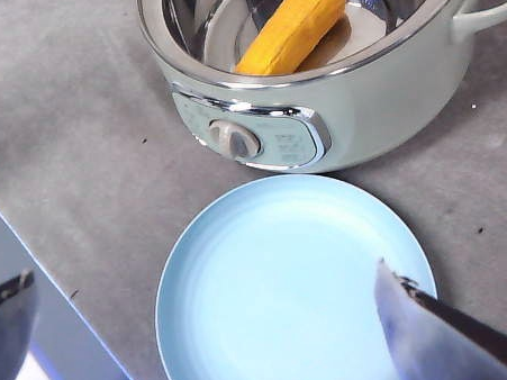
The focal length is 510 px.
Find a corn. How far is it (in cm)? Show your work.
Position in the image: (293, 24)
Opposite edges: (274, 12), (314, 46)
Apparent size = sqrt((314 - 274)^2 + (46 - 12)^2) = 52 px
Real size ≈ 4.2 cm
Distance = focal length * real size / apparent size = 510 * 4.2 / 52 = 41.2 cm
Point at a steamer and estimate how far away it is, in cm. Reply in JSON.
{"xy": [314, 44], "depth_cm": 40.4}
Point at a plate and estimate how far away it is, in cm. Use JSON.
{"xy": [291, 308], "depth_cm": 37.5}
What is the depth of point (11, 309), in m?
0.11
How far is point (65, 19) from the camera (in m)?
0.62
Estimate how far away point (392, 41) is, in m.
0.29
